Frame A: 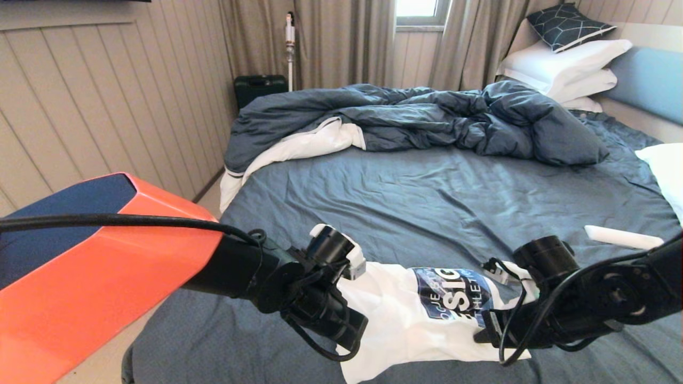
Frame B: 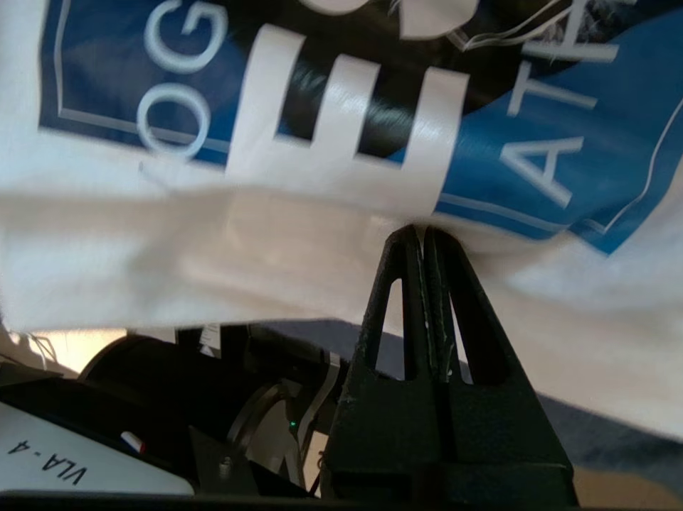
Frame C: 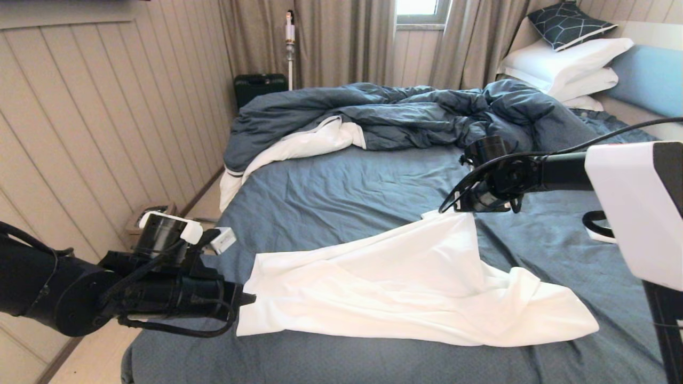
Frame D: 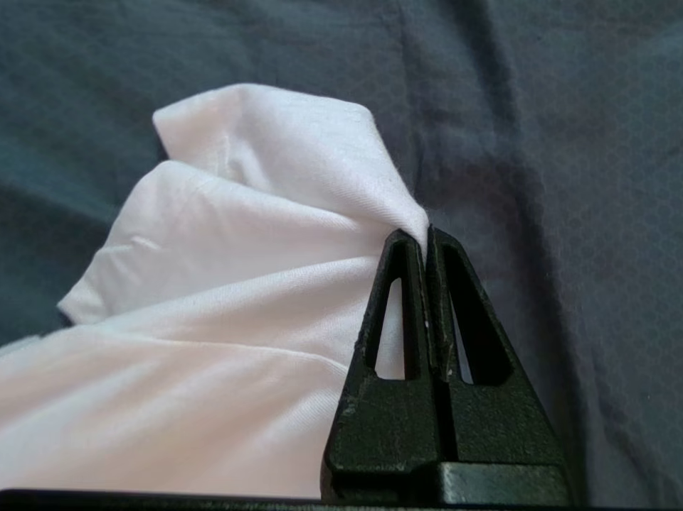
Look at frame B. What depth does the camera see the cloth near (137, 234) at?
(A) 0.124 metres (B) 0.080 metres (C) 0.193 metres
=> (A)
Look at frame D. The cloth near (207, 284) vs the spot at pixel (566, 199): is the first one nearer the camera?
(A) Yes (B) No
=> (A)
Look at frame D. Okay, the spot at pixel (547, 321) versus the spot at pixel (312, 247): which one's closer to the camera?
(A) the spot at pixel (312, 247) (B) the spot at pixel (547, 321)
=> (A)
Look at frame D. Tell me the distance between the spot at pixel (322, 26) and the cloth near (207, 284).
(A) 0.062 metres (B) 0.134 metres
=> (B)
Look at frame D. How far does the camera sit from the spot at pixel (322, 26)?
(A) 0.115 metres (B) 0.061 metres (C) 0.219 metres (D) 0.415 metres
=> (C)
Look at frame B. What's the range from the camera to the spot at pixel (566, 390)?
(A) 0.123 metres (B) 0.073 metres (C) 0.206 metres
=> (A)
